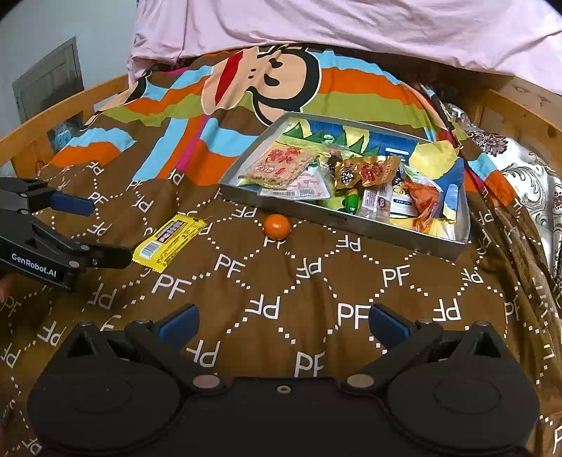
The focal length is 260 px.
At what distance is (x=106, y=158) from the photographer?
38.6cm

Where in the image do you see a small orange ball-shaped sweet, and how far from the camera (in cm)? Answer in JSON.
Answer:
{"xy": [277, 226], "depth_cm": 32.3}

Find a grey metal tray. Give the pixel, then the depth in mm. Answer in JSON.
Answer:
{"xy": [309, 207], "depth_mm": 328}

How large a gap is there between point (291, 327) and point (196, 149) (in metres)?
0.316

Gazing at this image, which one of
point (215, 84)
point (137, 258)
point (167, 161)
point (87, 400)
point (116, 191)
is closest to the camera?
point (87, 400)

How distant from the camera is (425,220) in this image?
30.8 centimetres

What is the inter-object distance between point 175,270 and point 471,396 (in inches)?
10.84

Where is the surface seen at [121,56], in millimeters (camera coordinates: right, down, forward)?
(-791, -909, 854)

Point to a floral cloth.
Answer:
(527, 175)

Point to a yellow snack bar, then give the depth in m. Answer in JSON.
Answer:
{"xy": [168, 242], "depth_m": 0.299}

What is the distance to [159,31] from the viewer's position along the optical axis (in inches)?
22.92

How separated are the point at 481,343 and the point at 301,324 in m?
0.176

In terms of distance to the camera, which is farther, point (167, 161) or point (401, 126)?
point (401, 126)

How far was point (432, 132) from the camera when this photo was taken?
17.90 inches

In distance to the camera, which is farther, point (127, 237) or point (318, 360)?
point (127, 237)

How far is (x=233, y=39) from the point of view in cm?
60.5

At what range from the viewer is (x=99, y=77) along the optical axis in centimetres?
92.6

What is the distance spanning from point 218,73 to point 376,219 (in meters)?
0.529

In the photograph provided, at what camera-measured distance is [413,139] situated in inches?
16.68

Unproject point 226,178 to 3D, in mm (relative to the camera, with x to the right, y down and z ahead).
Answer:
(-87, -99, 389)

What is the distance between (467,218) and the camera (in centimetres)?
28.4
